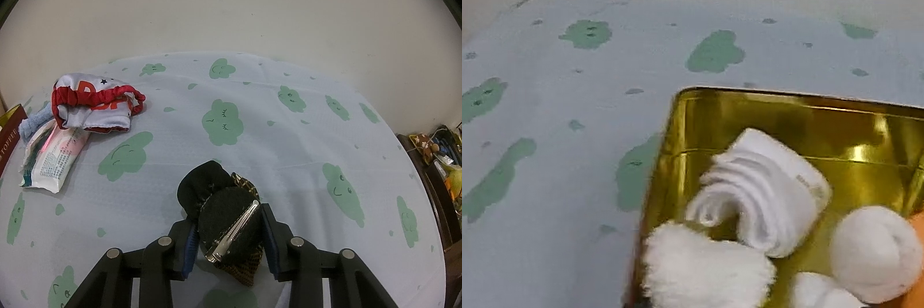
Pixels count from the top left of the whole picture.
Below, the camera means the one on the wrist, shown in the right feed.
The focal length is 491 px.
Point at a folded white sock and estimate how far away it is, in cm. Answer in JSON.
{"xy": [767, 196], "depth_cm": 22.4}
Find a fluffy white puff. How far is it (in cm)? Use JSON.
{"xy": [707, 292], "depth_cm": 18.9}
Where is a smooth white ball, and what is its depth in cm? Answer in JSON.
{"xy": [874, 256], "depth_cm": 20.2}
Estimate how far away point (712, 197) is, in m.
0.226
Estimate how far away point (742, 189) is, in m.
0.223
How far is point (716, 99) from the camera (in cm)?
29.0
